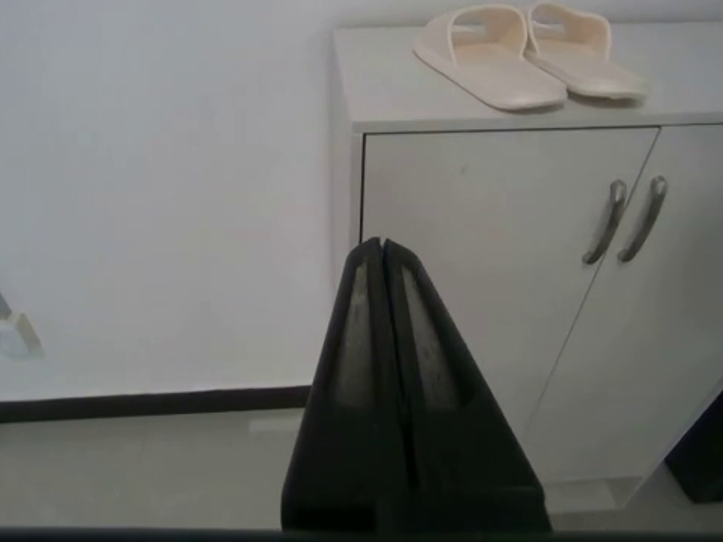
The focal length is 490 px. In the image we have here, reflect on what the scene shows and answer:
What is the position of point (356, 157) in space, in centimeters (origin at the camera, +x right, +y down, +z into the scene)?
(-0.4, -8.1, 35.1)

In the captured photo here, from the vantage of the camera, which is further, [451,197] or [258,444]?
[258,444]

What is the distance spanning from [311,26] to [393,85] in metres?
0.205

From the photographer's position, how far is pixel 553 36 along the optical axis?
1.441 ft

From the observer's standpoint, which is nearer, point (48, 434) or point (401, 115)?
point (401, 115)

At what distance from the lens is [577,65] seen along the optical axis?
1.308 ft

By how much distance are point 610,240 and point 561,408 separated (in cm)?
27.6

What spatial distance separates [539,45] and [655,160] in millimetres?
137

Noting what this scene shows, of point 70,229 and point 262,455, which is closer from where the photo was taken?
point 70,229

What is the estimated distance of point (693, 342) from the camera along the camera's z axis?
560mm

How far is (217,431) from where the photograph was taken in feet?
2.947

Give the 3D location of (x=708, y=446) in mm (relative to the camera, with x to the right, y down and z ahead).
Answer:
(569, 288, 817)

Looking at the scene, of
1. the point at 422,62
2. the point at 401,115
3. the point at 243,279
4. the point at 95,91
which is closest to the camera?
the point at 401,115

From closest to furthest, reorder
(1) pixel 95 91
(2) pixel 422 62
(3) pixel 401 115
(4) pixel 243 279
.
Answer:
(3) pixel 401 115 → (2) pixel 422 62 → (1) pixel 95 91 → (4) pixel 243 279

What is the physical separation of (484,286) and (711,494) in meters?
0.759

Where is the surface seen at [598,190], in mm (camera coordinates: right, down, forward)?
(194, -66, 409)

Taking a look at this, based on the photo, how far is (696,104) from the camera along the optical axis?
15.63 inches

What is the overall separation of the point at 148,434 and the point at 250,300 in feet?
1.171

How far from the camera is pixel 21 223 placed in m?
0.637

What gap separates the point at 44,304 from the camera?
0.725 metres

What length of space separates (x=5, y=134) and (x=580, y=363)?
2.369 feet

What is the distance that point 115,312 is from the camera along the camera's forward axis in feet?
2.463

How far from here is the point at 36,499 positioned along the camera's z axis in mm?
796
